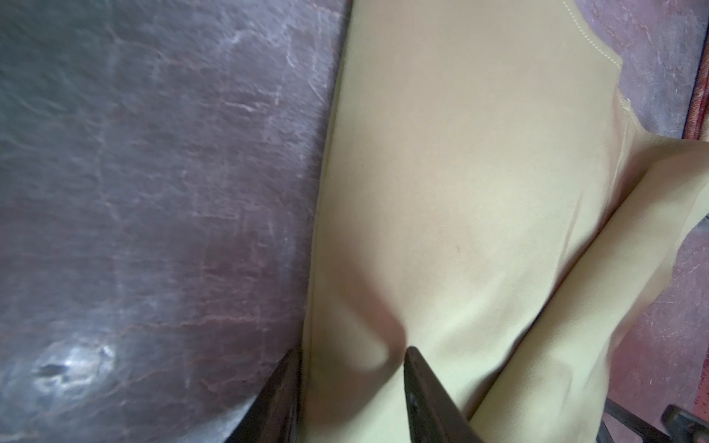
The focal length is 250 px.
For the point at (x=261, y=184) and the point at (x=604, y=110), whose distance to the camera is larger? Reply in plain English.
The point at (x=604, y=110), by depth.

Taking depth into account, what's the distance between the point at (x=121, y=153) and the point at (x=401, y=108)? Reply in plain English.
approx 92 mm

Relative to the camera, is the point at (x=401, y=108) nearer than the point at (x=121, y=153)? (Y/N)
N

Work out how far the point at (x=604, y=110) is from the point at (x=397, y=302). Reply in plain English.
Straight line: 196 mm.

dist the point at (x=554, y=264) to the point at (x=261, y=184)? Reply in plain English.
About 162 mm apart.

